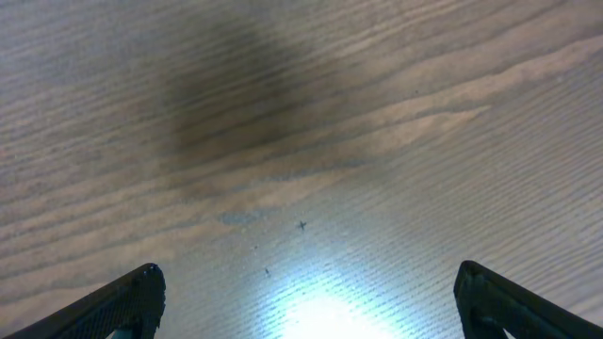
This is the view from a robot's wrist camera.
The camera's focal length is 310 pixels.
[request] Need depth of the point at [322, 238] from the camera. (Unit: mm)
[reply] about 207 millimeters
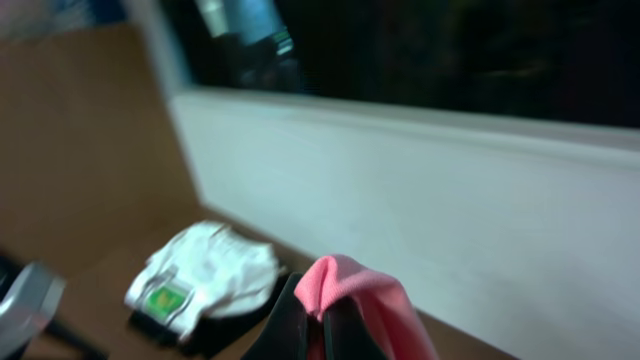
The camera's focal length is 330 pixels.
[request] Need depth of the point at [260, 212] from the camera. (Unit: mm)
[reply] about 865 millimeters
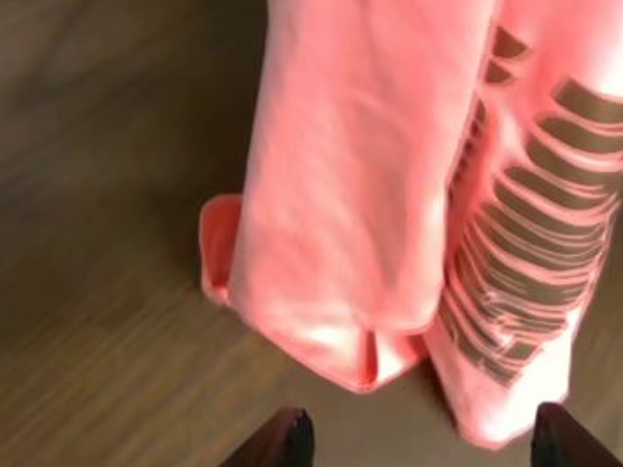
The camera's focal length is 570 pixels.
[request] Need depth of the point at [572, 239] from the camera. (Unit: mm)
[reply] about 184 millimeters
